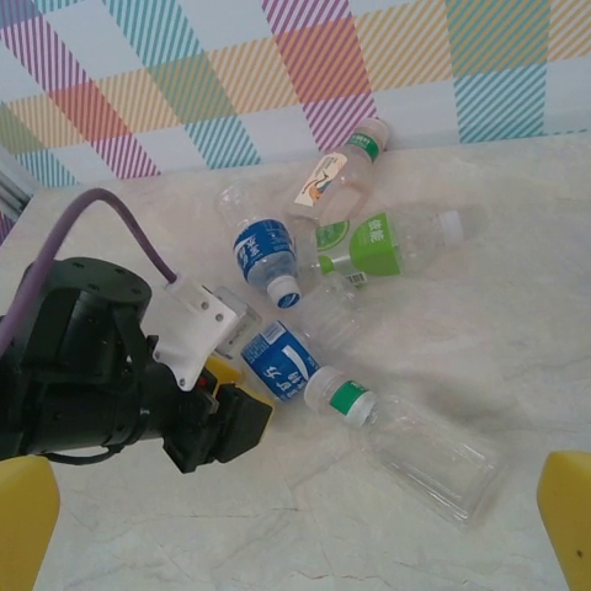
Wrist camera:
Best lateral move for the gripper to clear the blue-labelled bottle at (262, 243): right.
Shifting the white lid at (285, 289) onto where the blue-labelled bottle at (262, 243) is means going, along the camera's axes, 1in left, 2in up and 0in forward.
